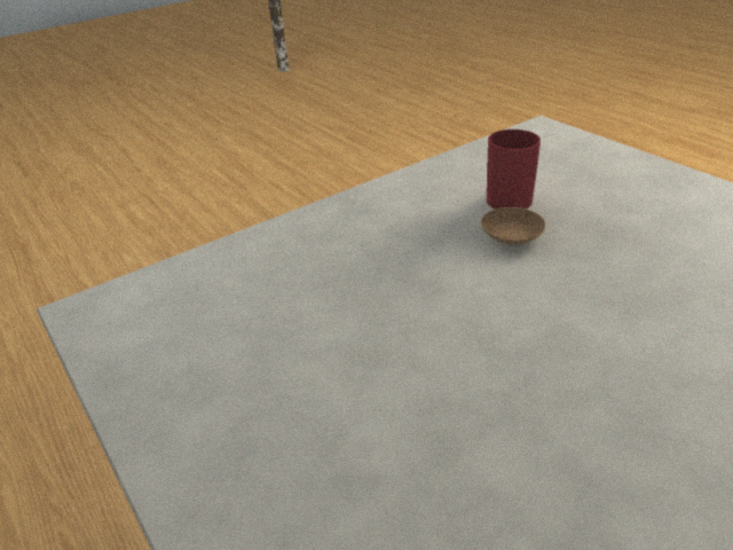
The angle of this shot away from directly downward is 55°.
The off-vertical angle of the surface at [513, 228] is 90°.
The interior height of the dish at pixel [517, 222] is 13 mm.
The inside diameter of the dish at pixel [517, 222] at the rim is 72 mm.
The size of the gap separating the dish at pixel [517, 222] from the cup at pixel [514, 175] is 14 mm.
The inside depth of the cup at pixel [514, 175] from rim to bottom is 82 mm.
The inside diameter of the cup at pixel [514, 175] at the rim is 58 mm.
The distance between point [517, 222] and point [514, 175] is 56 mm.
